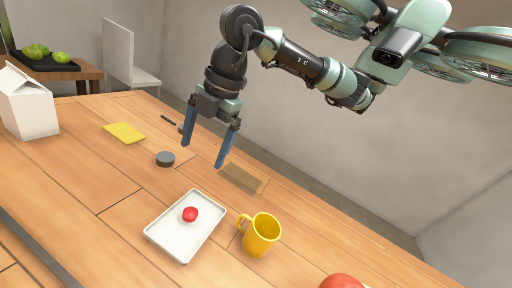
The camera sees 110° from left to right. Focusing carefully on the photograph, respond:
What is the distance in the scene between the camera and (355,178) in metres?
2.408

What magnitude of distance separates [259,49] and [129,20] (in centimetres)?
296.7

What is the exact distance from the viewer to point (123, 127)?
0.683 meters

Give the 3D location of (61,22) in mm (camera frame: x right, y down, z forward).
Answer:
(-1941, -1213, 1809)

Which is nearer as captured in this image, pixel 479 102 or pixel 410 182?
pixel 479 102

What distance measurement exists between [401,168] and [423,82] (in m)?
0.969

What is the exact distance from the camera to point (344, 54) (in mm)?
1989

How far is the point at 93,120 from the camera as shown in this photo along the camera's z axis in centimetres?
67.2

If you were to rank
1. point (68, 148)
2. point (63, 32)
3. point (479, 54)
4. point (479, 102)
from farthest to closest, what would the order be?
point (63, 32), point (479, 102), point (68, 148), point (479, 54)

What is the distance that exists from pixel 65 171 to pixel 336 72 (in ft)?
2.312

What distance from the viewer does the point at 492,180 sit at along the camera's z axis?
1.863 meters

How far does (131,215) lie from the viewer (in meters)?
0.454

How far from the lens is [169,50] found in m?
2.869

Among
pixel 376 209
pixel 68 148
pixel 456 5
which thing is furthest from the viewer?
pixel 376 209

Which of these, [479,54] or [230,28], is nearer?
[230,28]

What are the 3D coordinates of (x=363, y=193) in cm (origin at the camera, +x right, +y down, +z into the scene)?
(144.4, 66.5, 243.5)

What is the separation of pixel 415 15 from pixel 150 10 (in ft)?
10.186

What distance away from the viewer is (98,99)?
78.5cm

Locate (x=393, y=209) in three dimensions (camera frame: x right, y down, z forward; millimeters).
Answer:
(1784, 850, 2352)

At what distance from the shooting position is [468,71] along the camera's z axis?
0.584 m

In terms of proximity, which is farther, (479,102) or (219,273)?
(479,102)

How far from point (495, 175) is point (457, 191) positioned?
1.091ft

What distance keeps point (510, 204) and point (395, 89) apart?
142.3 cm
